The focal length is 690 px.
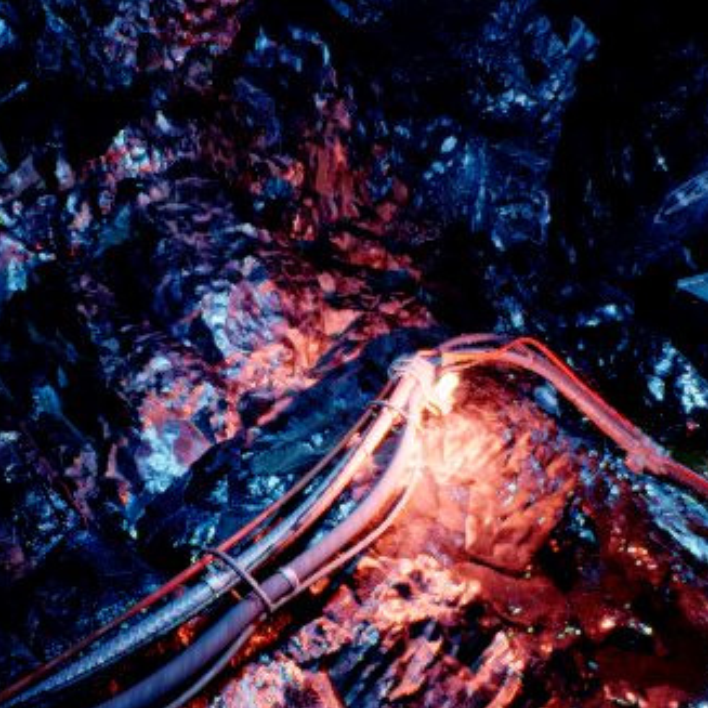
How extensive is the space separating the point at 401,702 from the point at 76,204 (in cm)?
259

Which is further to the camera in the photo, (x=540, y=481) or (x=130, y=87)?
(x=540, y=481)

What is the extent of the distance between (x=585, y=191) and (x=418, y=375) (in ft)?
12.8

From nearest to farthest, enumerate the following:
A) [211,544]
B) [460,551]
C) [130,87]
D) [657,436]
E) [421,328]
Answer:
1. [211,544]
2. [460,551]
3. [130,87]
4. [421,328]
5. [657,436]

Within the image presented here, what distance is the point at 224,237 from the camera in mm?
3575

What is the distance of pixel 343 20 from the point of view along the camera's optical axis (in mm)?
4530

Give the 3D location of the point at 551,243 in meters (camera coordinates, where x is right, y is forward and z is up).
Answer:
(1.98, 7.35, 1.11)

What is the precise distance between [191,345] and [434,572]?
1.53 metres

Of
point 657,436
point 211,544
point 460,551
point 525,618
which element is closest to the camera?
point 211,544

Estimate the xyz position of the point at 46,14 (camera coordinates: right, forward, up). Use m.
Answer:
(-1.45, 3.19, 1.59)

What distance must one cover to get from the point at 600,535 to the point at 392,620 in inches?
73.0

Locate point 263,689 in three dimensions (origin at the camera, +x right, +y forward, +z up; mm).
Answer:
(-305, 2235, -1115)

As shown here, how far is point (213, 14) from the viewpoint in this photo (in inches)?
138

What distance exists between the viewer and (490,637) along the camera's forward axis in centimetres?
294

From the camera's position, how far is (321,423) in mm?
3475

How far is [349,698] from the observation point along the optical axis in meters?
2.44

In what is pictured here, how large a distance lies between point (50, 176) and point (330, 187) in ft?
6.51

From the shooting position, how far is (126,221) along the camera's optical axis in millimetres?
3358

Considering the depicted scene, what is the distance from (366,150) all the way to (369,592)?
10.1 feet

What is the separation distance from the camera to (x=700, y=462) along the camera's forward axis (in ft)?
18.3

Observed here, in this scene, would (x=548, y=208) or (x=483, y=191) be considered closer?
(x=483, y=191)

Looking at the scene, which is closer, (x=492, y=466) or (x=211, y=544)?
(x=211, y=544)

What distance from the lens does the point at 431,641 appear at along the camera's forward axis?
108 inches
